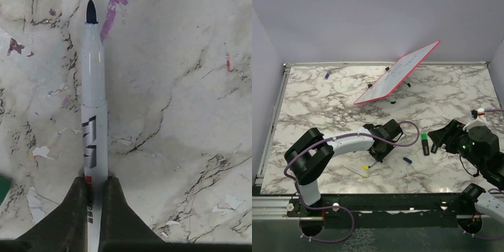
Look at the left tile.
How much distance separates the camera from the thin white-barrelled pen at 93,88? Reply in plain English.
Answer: Depth: 0.119 meters.
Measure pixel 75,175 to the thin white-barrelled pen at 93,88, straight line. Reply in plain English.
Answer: Around 0.048 meters.
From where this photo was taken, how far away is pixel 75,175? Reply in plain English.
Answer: Looks like 0.147 meters.
